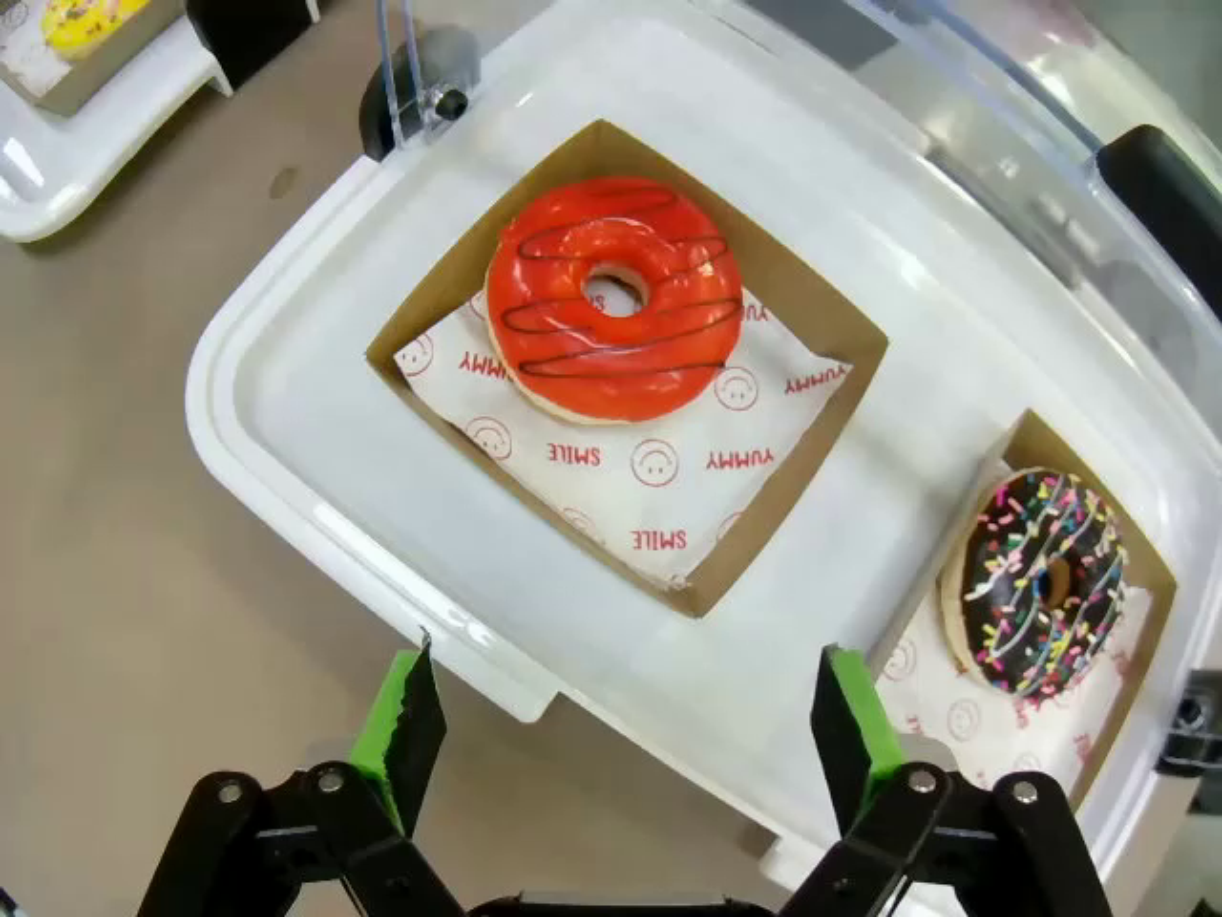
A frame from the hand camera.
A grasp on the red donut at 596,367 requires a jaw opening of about 8.8 cm.
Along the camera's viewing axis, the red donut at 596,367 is 22.7 cm out.
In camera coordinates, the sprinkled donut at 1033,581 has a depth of 23.2 cm.
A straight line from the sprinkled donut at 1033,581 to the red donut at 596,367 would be 18.6 cm long.
